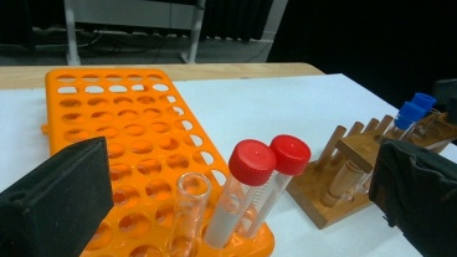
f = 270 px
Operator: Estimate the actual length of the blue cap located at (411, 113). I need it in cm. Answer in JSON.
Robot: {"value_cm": 2.1}
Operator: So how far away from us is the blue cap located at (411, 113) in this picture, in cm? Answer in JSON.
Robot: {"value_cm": 21.6}
